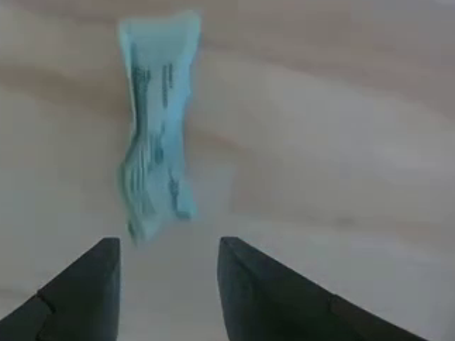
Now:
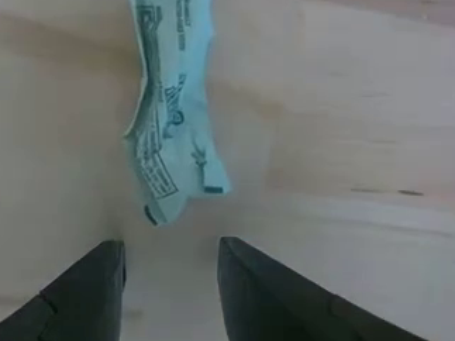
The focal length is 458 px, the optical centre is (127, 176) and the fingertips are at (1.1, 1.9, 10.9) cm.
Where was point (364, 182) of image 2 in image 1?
[310, 211]
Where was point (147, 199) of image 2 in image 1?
[131, 218]
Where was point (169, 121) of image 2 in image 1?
[151, 158]
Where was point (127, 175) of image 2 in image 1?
[116, 199]
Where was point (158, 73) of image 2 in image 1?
[145, 121]
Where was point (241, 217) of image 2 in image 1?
[207, 236]
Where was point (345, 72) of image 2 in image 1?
[299, 124]
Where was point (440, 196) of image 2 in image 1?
[373, 225]
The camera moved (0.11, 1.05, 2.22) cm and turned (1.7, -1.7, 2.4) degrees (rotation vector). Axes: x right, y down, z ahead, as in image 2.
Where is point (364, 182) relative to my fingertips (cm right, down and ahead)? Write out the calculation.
In image 1: (310, 211)
Lens distortion: small
Corrected for the turn = (310, 211) rotated by (-1.7, 1.7, -2.4) degrees = (328, 217)
Shift in x = 328 - 364 = -36 px
Pixels from centre = 328 - 127 = 201 px
Depth = (focal length × move right - pixels from centre × move ahead) / shift = (458 × 0.11 - 201 × 2.22) / (-36) = (50.38 - 446.22) / (-36) = -395.84 / (-36) = 11.0 cm
Right of the camera = (x - centre x) × depth / focal length = (364 - 127) × 11.0 / 458 = 5.7 cm
Down from the camera = (y - centre y) × depth / focal length = (182 - 176) × 11.0 / 458 = 0.1 cm
Offset = (right, down, depth) - fingertips = (5.7, 0.1, 11.0) - (1.1, 1.9, 10.9) = (4.6, -1.8, 0.1) cm
If I closed now, would that point be between the fingertips? maybe
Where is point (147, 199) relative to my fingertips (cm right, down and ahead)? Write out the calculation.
In image 1: (131, 218)
Lens distortion: small
Corrected for the turn = (131, 218) rotated by (-1.7, 1.7, -2.4) degrees = (147, 231)
Shift in y = 231 - 199 = 32 px
Pixels from centre = 231 - 176 = 55 px
Depth = (focal length × move down - pixels from centre × move ahead) / shift = (458 × 1.05 - 55 × 2.22) / 32 = (480.9 - 122.1) / 32 = 358.8 / 32 = 11.2 cm
Right of the camera = (x - centre x) × depth / focal length = (147 - 127) × 11.2 / 458 = 0.5 cm
Down from the camera = (y - centre y) × depth / focal length = (199 - 176) × 11.2 / 458 = 0.6 cm
Offset = (right, down, depth) - fingertips = (0.5, 0.6, 11.2) - (1.1, 1.9, 10.9) = (-0.6, -1.3, 0.3) cm
If I closed now, would that point be between the fingertips? maybe
